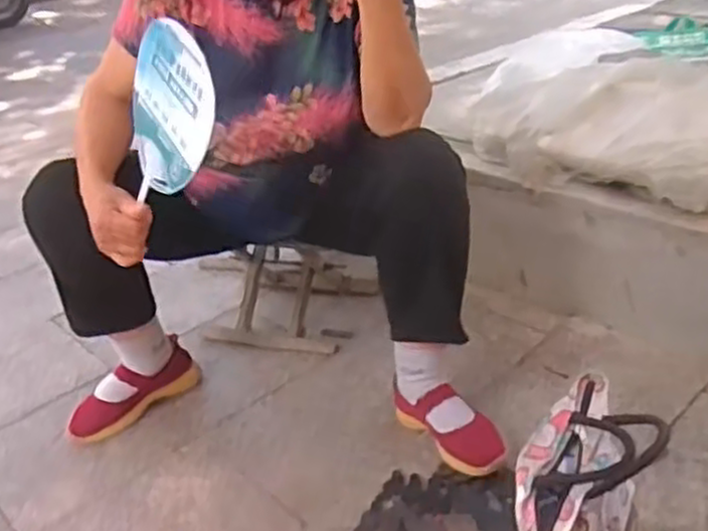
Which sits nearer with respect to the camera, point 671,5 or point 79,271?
point 79,271

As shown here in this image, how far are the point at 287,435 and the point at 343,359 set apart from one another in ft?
0.683

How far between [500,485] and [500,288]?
519 millimetres

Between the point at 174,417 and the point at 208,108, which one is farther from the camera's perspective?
the point at 174,417

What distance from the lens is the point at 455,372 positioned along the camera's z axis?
1.295 meters

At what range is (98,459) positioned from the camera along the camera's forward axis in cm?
124.9

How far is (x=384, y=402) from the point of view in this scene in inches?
50.06

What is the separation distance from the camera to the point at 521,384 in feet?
4.128

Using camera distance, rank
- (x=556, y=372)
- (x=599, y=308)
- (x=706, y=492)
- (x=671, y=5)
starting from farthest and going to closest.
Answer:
(x=671, y=5), (x=599, y=308), (x=556, y=372), (x=706, y=492)

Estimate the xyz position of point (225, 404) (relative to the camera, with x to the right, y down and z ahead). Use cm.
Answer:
(-22.0, 24.0, 133.2)

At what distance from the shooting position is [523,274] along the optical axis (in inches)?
58.04

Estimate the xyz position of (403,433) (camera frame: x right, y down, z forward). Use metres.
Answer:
(0.079, 0.264, 1.195)

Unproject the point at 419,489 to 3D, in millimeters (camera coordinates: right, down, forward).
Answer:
(94, 318, 1080)

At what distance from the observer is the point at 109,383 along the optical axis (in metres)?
1.315

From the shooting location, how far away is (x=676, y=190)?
3.788 ft

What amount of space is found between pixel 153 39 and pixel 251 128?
0.230 m

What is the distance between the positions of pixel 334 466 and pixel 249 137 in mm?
509

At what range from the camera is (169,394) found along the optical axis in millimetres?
1348

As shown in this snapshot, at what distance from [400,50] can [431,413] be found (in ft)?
1.721

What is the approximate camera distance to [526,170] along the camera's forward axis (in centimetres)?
133.1

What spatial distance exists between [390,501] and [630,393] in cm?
43.9

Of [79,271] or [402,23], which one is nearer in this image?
[402,23]

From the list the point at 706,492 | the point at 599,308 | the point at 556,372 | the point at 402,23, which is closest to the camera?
the point at 706,492
